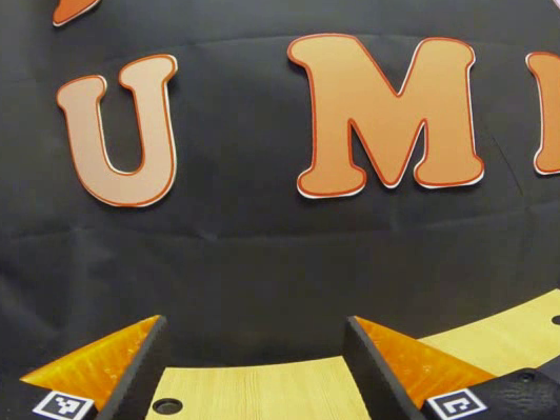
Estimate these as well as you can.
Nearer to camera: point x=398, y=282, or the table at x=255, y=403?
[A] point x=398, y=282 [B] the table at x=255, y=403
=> B
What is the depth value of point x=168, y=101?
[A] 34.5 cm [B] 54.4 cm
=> B
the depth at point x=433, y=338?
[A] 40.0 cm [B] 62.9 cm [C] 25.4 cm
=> B
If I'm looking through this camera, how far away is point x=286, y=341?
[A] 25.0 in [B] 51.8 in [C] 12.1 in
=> A
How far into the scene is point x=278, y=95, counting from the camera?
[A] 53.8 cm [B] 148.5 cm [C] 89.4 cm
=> A
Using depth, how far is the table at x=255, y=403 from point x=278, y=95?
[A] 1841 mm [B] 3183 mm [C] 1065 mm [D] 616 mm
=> D
